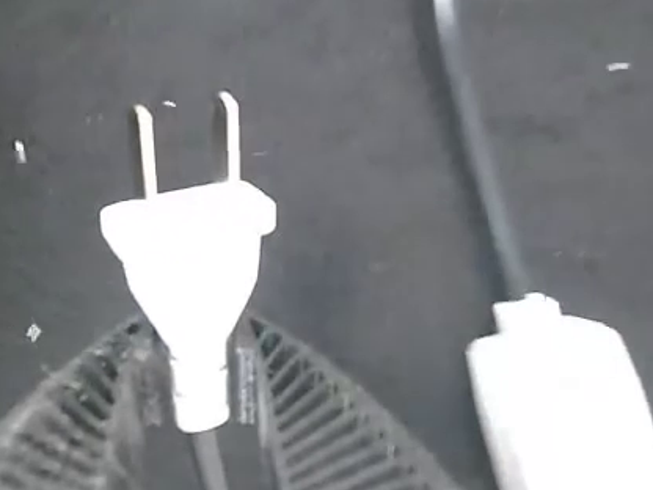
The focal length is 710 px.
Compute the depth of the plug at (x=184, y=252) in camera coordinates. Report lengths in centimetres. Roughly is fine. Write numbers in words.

eleven centimetres

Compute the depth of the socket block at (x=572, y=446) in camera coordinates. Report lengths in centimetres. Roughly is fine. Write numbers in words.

sixteen centimetres

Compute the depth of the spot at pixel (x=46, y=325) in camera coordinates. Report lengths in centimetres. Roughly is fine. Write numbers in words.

fifteen centimetres

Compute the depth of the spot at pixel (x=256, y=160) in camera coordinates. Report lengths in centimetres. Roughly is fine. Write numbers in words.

sixteen centimetres

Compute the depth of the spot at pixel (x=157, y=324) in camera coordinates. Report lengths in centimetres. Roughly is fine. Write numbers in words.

eleven centimetres

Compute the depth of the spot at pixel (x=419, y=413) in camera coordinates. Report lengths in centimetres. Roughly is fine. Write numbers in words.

seventeen centimetres

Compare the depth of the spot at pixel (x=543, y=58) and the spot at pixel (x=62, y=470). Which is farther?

the spot at pixel (x=543, y=58)

